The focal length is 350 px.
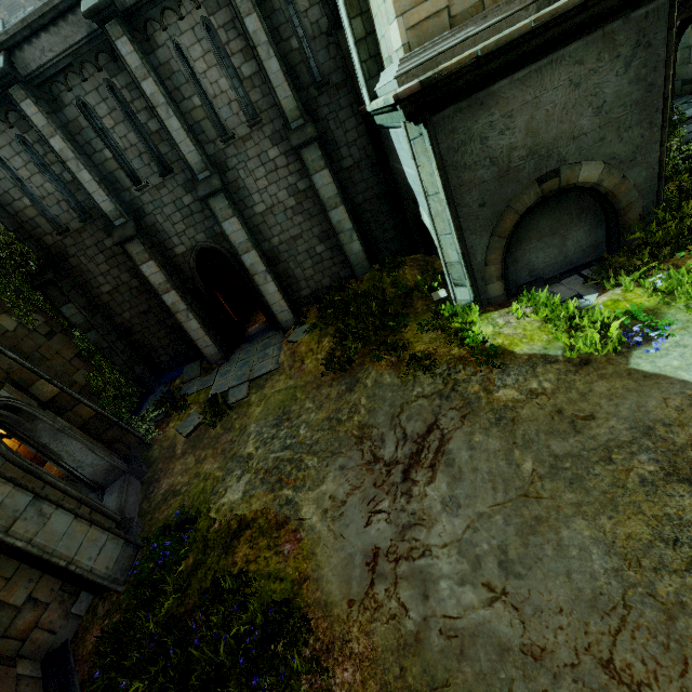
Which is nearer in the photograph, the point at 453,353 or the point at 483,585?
the point at 483,585

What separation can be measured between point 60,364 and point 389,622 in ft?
41.0

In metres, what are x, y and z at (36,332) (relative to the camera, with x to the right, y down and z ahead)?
(-10.06, -0.44, 11.23)

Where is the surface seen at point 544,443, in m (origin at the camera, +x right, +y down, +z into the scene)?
(3.21, 1.58, 5.59)

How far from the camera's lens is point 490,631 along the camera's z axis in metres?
4.12

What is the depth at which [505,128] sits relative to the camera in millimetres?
6582

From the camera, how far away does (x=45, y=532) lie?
632 centimetres

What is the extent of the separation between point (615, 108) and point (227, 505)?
36.4 feet

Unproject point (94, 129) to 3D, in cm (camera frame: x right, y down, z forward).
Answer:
(-739, -637, 1017)

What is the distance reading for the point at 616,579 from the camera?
13.1ft

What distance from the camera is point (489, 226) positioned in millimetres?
7547

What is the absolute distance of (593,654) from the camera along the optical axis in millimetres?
3639

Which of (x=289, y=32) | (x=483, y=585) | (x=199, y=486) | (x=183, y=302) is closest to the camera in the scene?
(x=483, y=585)

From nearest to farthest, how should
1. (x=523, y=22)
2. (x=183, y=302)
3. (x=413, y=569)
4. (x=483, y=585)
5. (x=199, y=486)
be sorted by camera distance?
(x=483, y=585) → (x=413, y=569) → (x=523, y=22) → (x=199, y=486) → (x=183, y=302)

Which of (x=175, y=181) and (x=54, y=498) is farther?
(x=175, y=181)

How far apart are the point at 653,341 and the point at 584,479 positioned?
3.11 meters

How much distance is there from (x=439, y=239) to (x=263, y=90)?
23.4 ft

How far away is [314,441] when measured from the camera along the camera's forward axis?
310 inches

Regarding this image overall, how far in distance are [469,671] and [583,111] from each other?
29.8 feet

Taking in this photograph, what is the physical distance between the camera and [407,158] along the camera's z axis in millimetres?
8344

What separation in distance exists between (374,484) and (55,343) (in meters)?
11.9

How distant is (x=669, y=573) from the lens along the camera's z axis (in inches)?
152

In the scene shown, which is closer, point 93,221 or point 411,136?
point 411,136
